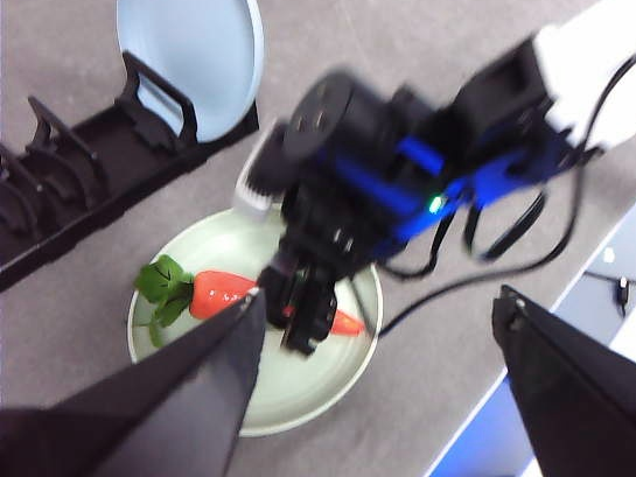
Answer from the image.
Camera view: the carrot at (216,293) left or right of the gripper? Going by the photo, left.
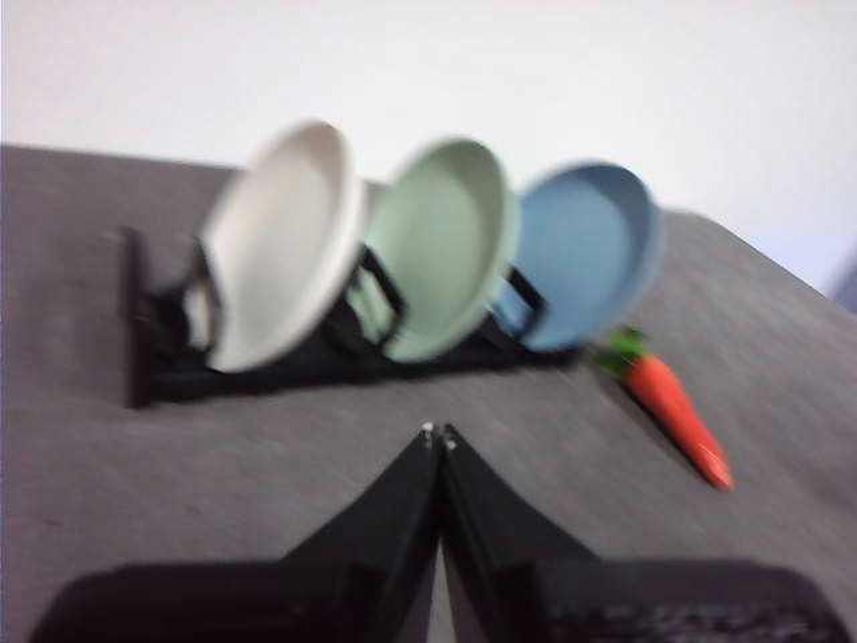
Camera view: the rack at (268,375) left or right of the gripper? Going by the photo, left.
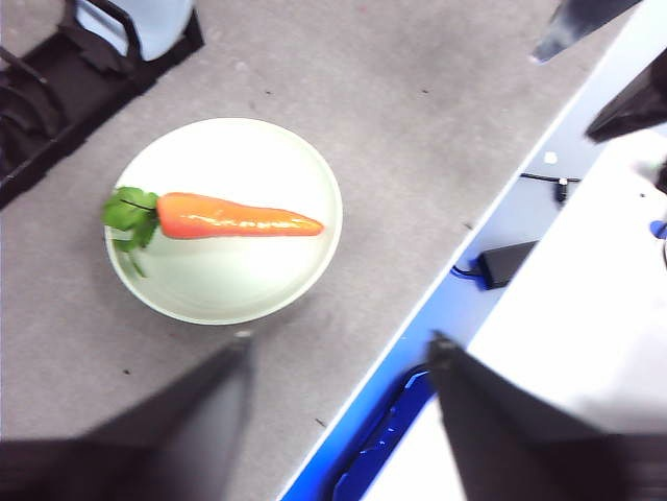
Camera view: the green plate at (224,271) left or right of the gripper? Going by the photo, left.
